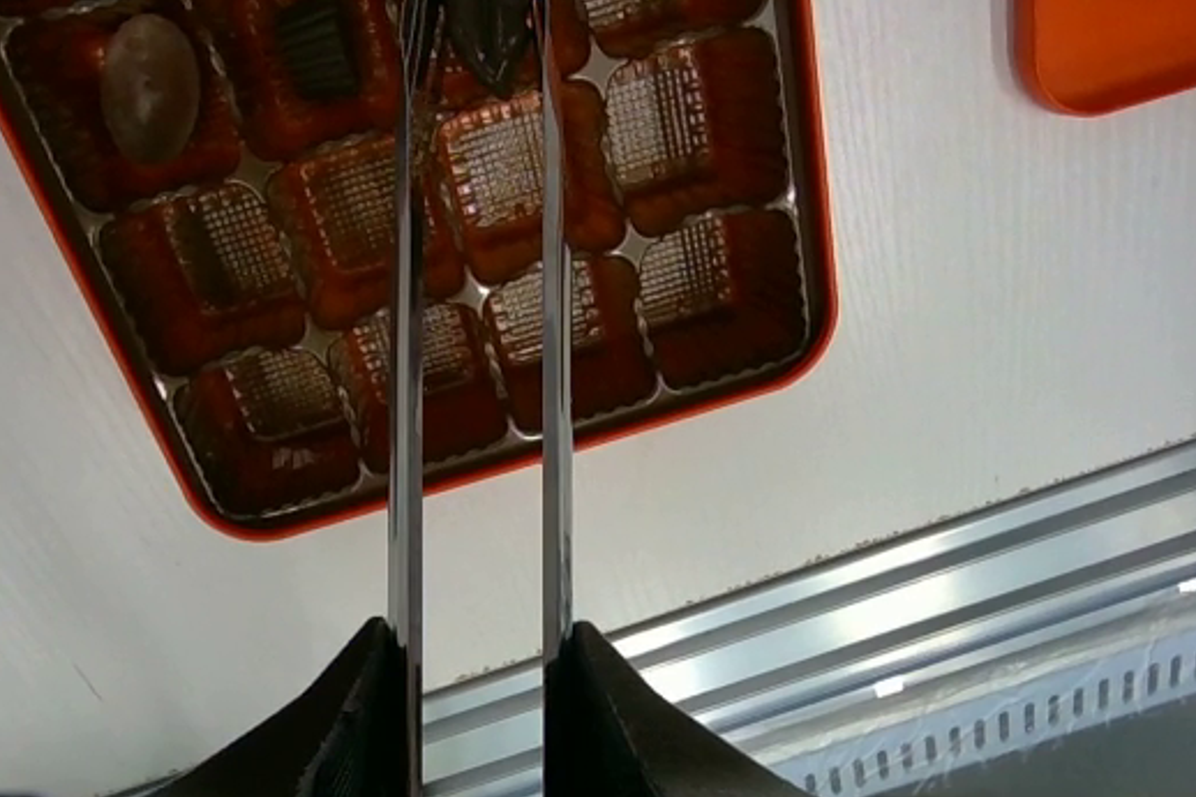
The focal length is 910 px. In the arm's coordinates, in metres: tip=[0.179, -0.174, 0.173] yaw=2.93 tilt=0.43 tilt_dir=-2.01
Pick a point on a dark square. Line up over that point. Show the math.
Dark square: pixel (312, 33)
Going straight down, the gripper lands at: (437, 412)
Gap right in the picture ≈ -0.028 m
Gap up in the picture ≈ 0.094 m
Picture right, in the arm's axes = (cos(yaw), sin(yaw)) = (cos(2.93), sin(2.93)) = (-0.978, 0.210)
Picture up, in the arm's axes = (-sin(yaw), cos(yaw)) = (-0.210, -0.978)
Move = gap right × picture right + gap up × picture up = -0.028 × (-0.978, 0.210) + 0.094 × (-0.210, -0.978) = (0.008, -0.098) m
Goal = tip + move = (0.179, -0.174) + (0.008, -0.098) = (0.187, -0.272) m
Length of the move = √(0.008² + (-0.098)²) = 0.098 m
Lined up before moving (within 0.02 m)? 0.098 ≥ 0.02, so no
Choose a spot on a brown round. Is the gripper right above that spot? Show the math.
Brown round: pixel (146, 86)
Going straight down, the gripper lands at: (437, 412)
Gap right in the picture ≈ -0.069 m
Gap up in the picture ≈ 0.082 m
Picture right, in the arm's axes = (cos(yaw), sin(yaw)) = (cos(2.93), sin(2.93)) = (-0.978, 0.210)
Picture up, in the arm's axes = (-sin(yaw), cos(yaw)) = (-0.210, -0.978)
Move = gap right × picture right + gap up × picture up = -0.069 × (-0.978, 0.210) + 0.082 × (-0.210, -0.978) = (0.050, -0.095) m
Goal = tip + move = (0.179, -0.174) + (0.050, -0.095) = (0.229, -0.269) m
Length of the move = √(0.050² + (-0.095)²) = 0.107 m
Lined up (within 0.02 m)? 0.107 ≥ 0.02, so no
